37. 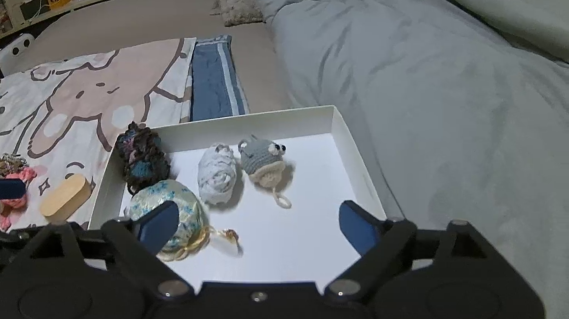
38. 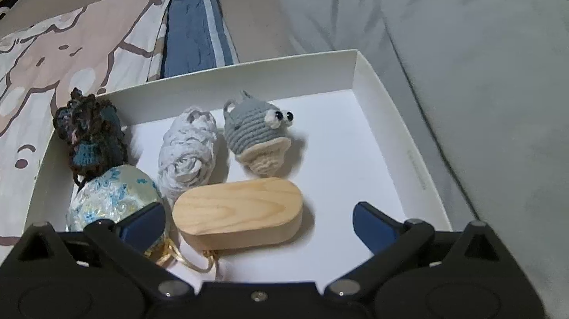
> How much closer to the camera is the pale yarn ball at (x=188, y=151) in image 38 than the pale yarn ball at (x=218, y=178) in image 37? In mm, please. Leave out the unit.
114
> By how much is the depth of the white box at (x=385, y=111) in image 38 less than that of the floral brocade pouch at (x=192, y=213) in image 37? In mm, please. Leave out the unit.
75
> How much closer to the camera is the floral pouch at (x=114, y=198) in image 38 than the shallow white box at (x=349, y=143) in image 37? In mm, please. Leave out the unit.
147
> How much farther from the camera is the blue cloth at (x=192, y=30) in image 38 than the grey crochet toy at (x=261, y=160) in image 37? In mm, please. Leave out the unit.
61
